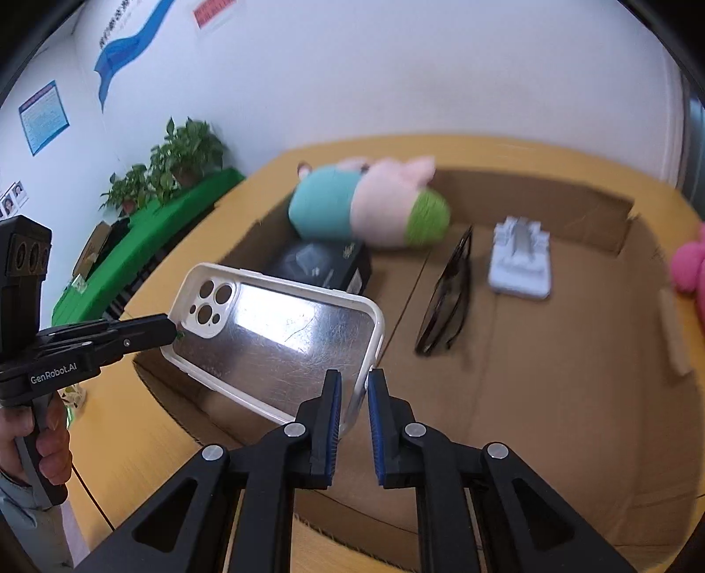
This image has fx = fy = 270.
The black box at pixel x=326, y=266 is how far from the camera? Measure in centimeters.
25.1 centimeters.
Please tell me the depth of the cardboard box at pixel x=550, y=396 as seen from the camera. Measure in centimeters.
16.1 centimeters.
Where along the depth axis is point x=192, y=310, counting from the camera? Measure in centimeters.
16.9 centimeters.
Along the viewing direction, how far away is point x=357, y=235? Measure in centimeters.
28.2 centimeters.
